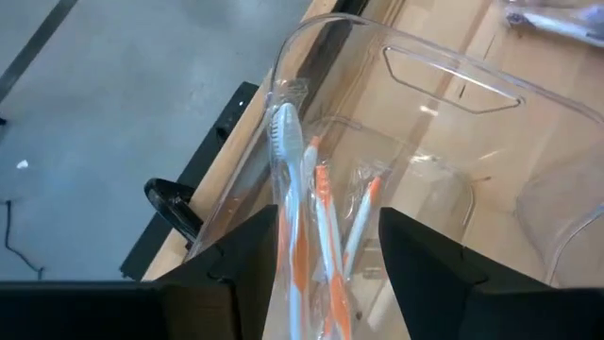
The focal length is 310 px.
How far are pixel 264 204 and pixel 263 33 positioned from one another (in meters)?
1.177

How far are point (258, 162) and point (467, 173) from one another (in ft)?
0.547

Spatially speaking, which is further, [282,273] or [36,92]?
[36,92]

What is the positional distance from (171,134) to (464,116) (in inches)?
44.95

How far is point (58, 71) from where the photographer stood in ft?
4.193

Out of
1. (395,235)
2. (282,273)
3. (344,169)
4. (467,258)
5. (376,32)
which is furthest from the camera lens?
(376,32)

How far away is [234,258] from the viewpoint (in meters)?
0.068

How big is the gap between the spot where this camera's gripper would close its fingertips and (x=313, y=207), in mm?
124

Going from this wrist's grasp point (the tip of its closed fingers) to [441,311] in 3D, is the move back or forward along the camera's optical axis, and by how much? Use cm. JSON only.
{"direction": "back", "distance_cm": 4.1}

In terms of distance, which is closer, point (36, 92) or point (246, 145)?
point (246, 145)

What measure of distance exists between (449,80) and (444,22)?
0.057 meters

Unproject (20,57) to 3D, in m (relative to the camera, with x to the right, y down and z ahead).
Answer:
(-1.221, -0.497, 1.305)

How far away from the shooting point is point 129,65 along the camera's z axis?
4.139 feet

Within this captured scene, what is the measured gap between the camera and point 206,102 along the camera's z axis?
1202 millimetres

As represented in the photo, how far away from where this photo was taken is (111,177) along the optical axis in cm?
116.9

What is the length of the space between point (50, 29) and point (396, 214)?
1790 mm

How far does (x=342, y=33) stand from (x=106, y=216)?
120.5cm

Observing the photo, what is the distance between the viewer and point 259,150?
0.792 ft

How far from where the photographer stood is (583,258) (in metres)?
0.224

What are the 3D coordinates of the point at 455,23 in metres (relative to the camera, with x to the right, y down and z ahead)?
(0.134, -0.133, 0.269)

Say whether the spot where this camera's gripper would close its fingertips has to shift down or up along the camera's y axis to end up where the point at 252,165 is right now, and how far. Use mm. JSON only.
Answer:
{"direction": "up", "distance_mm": 24}

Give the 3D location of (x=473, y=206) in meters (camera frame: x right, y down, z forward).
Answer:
(0.132, 0.026, 0.237)

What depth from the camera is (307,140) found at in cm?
24.9

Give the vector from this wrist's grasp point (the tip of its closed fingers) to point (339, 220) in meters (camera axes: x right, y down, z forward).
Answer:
(0.017, 0.018, 0.125)

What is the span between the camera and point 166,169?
3.805 ft

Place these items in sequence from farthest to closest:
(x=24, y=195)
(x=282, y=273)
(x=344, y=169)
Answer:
(x=24, y=195) > (x=344, y=169) > (x=282, y=273)

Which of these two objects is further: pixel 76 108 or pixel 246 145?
pixel 76 108
